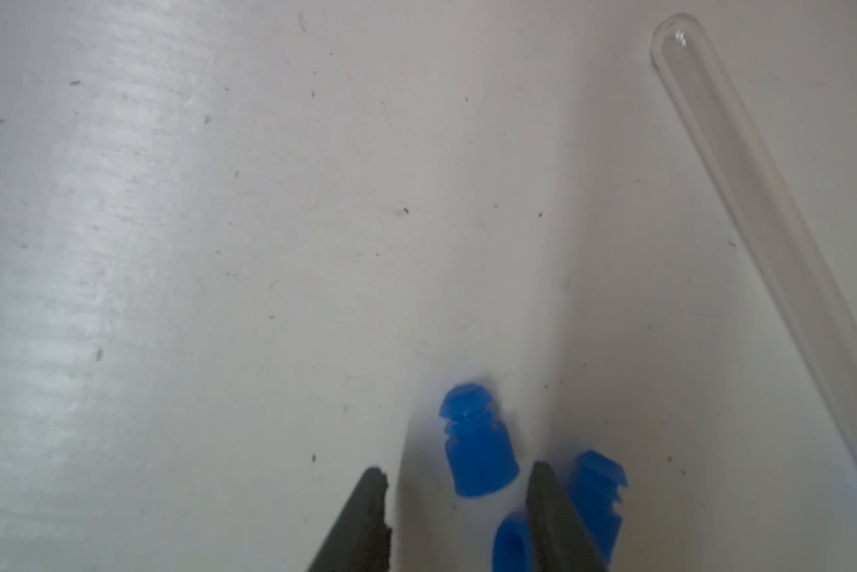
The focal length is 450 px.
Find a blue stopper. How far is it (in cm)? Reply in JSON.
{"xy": [479, 447], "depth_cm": 10.8}
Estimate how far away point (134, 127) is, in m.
0.102
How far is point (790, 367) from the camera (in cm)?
14.0
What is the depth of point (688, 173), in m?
0.133
